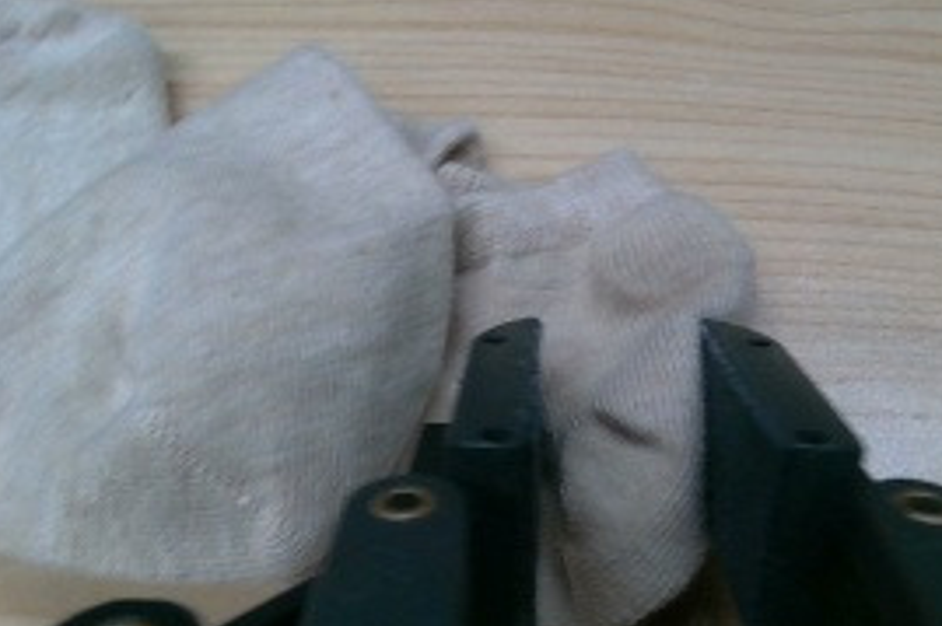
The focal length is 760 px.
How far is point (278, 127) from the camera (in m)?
0.11
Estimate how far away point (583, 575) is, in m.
0.08
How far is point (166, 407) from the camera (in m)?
0.09
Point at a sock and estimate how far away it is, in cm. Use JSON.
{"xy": [141, 407], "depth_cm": 8.9}
